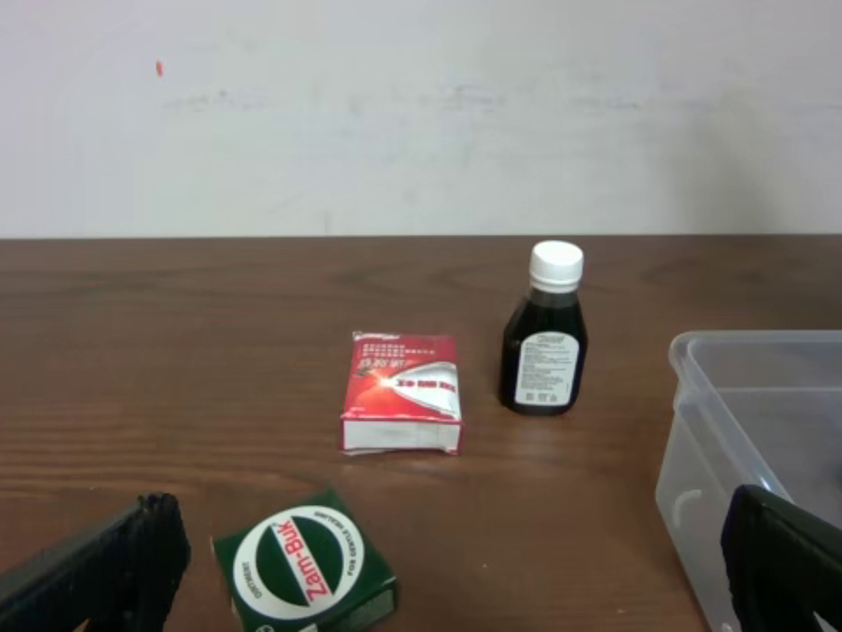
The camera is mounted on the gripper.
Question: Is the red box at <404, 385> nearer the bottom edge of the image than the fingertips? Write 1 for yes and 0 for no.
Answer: 0

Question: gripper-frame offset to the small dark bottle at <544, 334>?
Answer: right by 0.062 m / down by 0.087 m / forward by 0.231 m

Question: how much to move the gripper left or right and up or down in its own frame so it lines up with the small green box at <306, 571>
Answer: left by 0.057 m / down by 0.131 m

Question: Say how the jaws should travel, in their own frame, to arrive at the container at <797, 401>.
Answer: right by 0.183 m / down by 0.094 m / forward by 0.172 m

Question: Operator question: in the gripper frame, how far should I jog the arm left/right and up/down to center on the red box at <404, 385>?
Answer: left by 0.022 m / down by 0.116 m

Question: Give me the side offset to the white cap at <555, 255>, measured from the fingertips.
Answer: right by 0.066 m

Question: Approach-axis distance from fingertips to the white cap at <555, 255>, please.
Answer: 0.239 m

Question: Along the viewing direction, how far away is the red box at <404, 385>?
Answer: 0.344 m

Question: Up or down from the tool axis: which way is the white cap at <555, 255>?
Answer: down

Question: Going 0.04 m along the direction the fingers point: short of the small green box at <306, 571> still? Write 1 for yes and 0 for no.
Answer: 1

